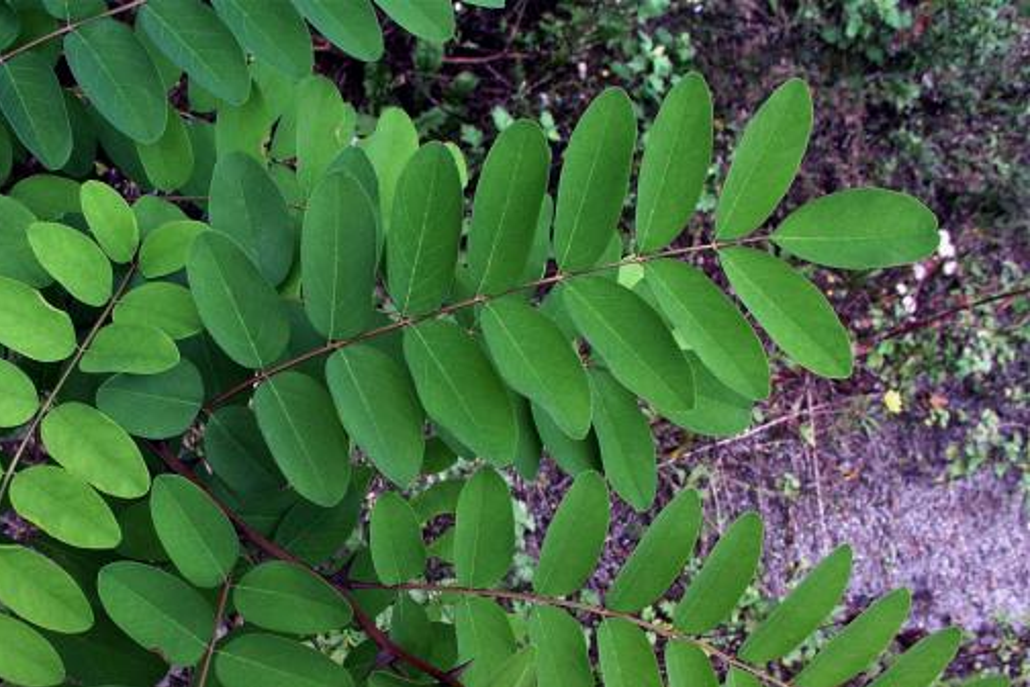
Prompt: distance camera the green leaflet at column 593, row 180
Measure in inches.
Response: About 15.7 inches

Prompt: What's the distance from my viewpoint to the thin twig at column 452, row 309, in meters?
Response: About 0.403 meters

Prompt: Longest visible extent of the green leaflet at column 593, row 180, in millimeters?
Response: About 44 millimeters

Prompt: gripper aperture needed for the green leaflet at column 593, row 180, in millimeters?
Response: About 16 millimeters

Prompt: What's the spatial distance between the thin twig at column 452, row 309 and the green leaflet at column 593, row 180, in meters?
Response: About 0.045 meters

